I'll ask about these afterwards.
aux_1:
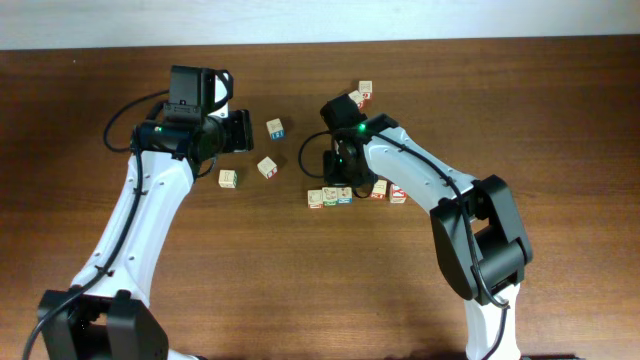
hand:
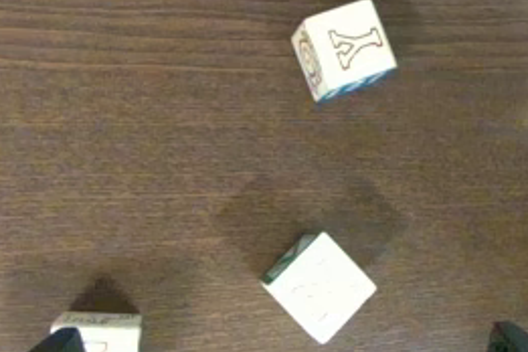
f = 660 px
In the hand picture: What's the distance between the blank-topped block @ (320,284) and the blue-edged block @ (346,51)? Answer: approx. 91mm
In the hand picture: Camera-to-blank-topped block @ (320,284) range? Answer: approx. 246mm
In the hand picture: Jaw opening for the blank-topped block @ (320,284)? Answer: approx. 35mm
